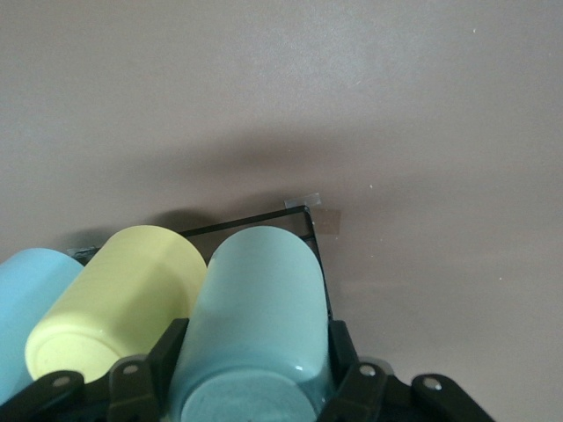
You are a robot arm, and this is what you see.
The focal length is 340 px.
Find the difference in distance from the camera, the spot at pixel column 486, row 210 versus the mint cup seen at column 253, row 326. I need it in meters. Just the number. 0.167
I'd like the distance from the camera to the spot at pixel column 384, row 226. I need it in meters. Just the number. 0.296
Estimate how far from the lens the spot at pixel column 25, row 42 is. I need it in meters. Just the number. 0.258
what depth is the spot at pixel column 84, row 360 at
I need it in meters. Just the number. 0.153
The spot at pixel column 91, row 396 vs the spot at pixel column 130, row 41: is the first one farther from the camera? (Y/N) N
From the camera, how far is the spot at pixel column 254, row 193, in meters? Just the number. 0.290
